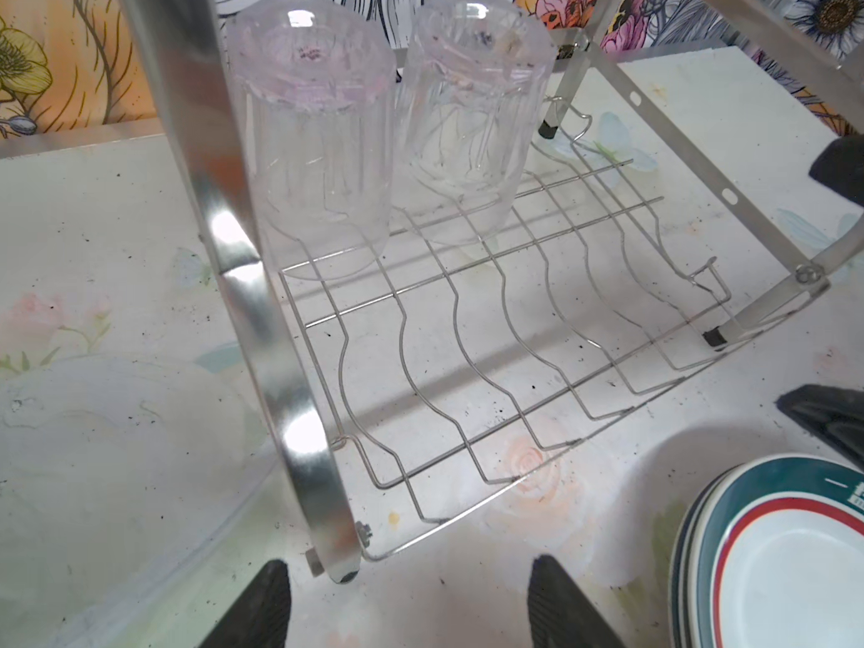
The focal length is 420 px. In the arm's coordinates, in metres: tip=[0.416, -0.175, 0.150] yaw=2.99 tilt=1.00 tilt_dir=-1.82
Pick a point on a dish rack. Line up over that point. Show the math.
Dish rack: at (475, 355)
Where the gripper would land: (367, 599)
Offset right in the picture ≈ 0.065 m
Offset up in the picture ≈ 0.132 m
Picture right, in the arm's axes = (cos(yaw), sin(yaw)) = (cos(2.99), sin(2.99)) = (-0.989, 0.151)
Picture up, in the arm's axes = (-sin(yaw), cos(yaw)) = (-0.151, -0.989)
Move = offset right × picture right + offset up × picture up = 0.065 × (-0.989, 0.151) + 0.132 × (-0.151, -0.989) = (-0.084, -0.121) m
Goal = tip + move = (0.416, -0.175) + (-0.084, -0.121) = (0.332, -0.296) m
Length of the move = √((-0.084)² + (-0.121)²) = 0.147 m
Already lined up (within 0.02 m)? 0.147 ≥ 0.02, so no
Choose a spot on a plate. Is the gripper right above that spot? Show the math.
Plate: at (850, 632)
Where the gripper would land: (367, 599)
Offset right in the picture ≈ 0.276 m
Offset up in the picture ≈ -0.017 m
Picture right, in the arm's axes = (cos(yaw), sin(yaw)) = (cos(2.99), sin(2.99)) = (-0.989, 0.151)
Picture up, in the arm's axes = (-sin(yaw), cos(yaw)) = (-0.151, -0.989)
Move = offset right × picture right + offset up × picture up = 0.276 × (-0.989, 0.151) + (-0.017) × (-0.151, -0.989) = (-0.270, 0.058) m
Goal = tip + move = (0.416, -0.175) + (-0.270, 0.058) = (0.146, -0.117) m
Length of the move = √((-0.270)² + 0.058²) = 0.276 m
Lined up (within 0.02 m)? 0.276 ≥ 0.02, so no
